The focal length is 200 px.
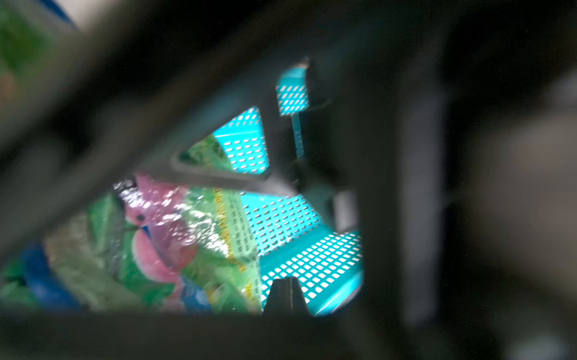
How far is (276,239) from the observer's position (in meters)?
0.295

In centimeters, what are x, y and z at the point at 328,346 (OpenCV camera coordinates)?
(0.8, 2.9, 3.7)

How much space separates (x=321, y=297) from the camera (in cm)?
23.4

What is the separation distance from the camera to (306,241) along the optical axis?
0.310m

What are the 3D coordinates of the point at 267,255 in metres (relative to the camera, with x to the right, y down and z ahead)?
(-0.024, 0.104, 0.284)

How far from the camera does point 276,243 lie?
0.294 meters

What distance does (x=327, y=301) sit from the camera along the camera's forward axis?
230mm

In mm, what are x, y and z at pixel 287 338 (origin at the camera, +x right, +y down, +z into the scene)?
(0, 26, 34)

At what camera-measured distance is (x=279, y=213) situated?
0.303 m

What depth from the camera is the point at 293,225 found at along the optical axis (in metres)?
0.311

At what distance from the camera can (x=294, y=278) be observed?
92mm

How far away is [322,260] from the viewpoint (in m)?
0.280
